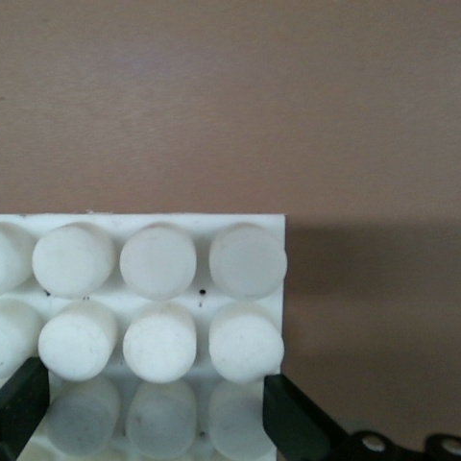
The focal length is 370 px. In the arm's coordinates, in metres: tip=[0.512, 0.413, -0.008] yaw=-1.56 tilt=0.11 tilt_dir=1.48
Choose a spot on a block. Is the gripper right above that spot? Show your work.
Block: at (150, 312)
Where the gripper would land: (163, 367)
Error right in the picture: about 0.001 m
Error up in the picture: about 0.035 m
Picture right, in the arm's axes = (cos(yaw), sin(yaw)) = (cos(-1.56), sin(-1.56)) = (0.011, -1.000)
Picture up, in the arm's axes = (-sin(yaw), cos(yaw)) = (1.000, 0.011)
Move = error right * picture right + error up * picture up = 0.001 * (0.011, -1.000) + 0.035 * (1.000, 0.011) = (0.035, -0.001) m
Target = tip + move = (0.512, 0.413) + (0.035, -0.001) = (0.547, 0.412) m
Distance to move = sqrt(0.035^2 + (-0.001)^2) = 0.035 m
Lined up (within 0.02 m)? 0.035 >= 0.02, so no
